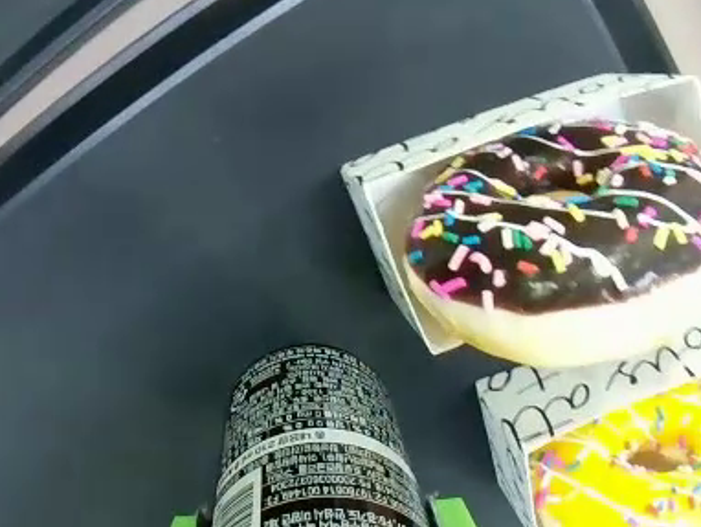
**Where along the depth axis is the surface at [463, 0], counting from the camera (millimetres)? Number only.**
213

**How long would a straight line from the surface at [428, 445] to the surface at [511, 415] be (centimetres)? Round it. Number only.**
5

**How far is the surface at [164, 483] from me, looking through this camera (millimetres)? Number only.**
240

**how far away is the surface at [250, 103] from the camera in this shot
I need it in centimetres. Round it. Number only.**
21

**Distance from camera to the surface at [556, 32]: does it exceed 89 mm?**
yes

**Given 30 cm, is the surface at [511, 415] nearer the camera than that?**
yes

